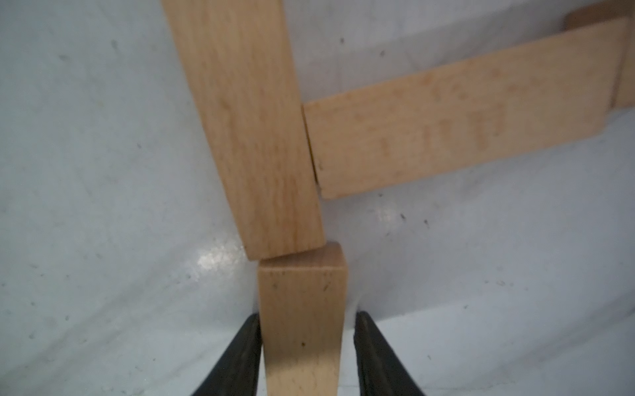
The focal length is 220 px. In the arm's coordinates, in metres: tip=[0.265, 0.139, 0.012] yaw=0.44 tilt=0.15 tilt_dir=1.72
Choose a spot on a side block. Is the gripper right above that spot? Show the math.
Side block: at (457, 116)
Going straight down, the gripper lands at: (310, 324)
Error right in the picture ≈ 0.036 m
Error up in the picture ≈ 0.078 m
Picture right, in the arm's axes = (cos(yaw), sin(yaw)) = (cos(0.44), sin(0.44)) = (0.905, 0.426)
Picture up, in the arm's axes = (-sin(yaw), cos(yaw)) = (-0.426, 0.905)
Move = error right × picture right + error up × picture up = 0.036 × (0.905, 0.426) + 0.078 × (-0.426, 0.905) = (-0.001, 0.086) m
New position = tip + move = (0.265, 0.139) + (-0.001, 0.086) = (0.264, 0.225) m
Distance to move = √((-0.001)² + 0.086²) = 0.086 m
Lined up (within 0.02 m)? 0.086 ≥ 0.02, so no
